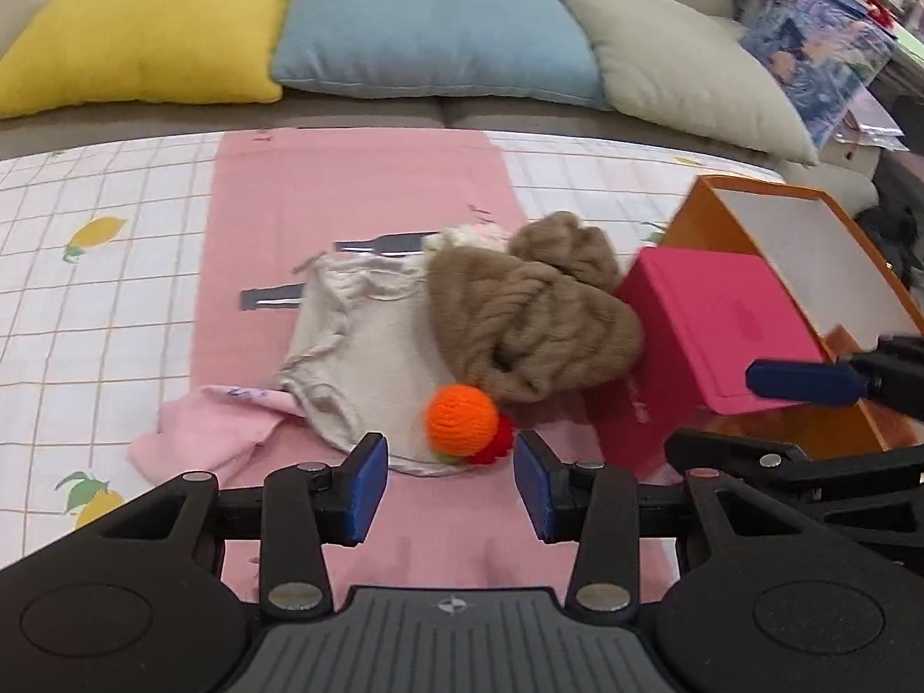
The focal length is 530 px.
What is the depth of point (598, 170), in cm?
56.1
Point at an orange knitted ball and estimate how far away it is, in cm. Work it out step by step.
Position in the image: (462, 420)
Edges: (458, 460), (481, 392)
Size in pixels = √((481 − 458)² + (460 − 392)²) = 72 px
Real size ≈ 4.1 cm
Distance from the camera = focal length × real size ÷ size in pixels = 530 × 4.1 ÷ 72 = 30.2 cm
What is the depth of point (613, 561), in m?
0.07
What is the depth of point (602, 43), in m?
0.63
